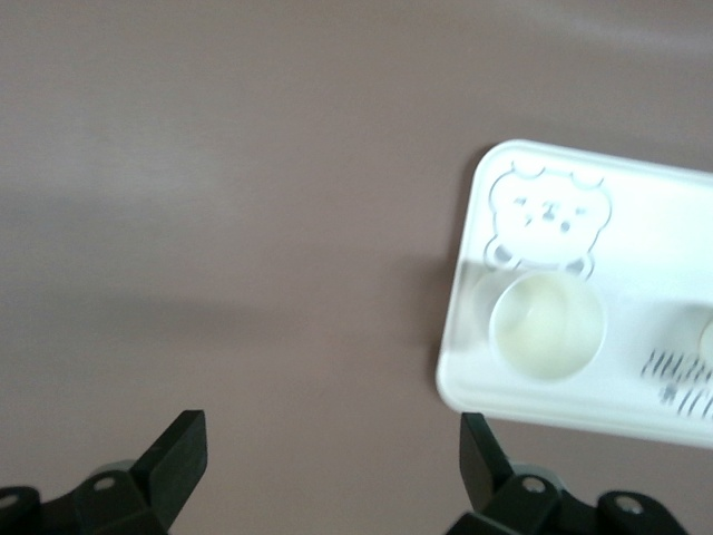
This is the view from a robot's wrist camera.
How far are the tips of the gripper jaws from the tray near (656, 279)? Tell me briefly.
It's 32.8 centimeters.

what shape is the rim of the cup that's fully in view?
Round

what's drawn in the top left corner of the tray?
A cartoon bear outline

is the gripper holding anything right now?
No, there's nothing between its jaws.

